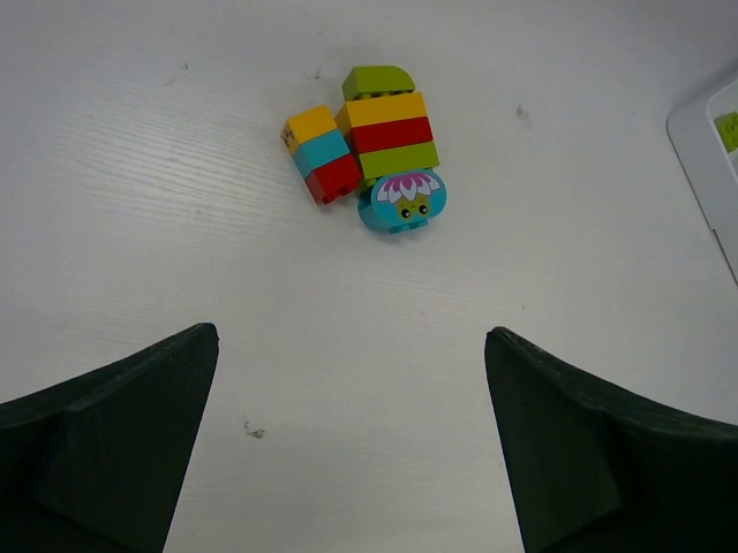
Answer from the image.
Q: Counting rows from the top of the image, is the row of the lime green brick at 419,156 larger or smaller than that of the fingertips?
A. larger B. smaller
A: B
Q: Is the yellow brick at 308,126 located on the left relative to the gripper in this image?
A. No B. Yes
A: B
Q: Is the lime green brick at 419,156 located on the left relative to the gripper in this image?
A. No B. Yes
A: A
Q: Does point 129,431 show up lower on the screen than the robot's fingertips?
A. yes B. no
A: A
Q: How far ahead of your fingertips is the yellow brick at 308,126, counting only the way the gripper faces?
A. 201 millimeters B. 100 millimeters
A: A
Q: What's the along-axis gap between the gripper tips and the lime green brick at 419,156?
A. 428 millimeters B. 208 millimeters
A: B
